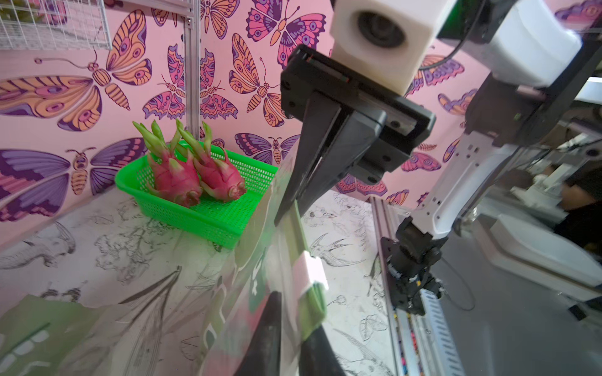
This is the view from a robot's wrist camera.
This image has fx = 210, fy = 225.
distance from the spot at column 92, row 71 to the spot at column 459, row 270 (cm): 101
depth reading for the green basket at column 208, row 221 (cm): 40
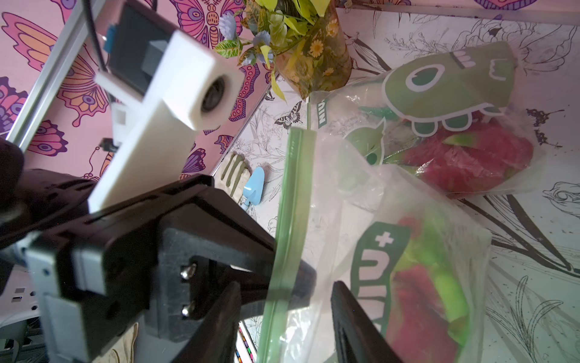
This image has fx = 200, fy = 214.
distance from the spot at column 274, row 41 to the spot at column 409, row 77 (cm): 24
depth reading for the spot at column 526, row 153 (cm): 22
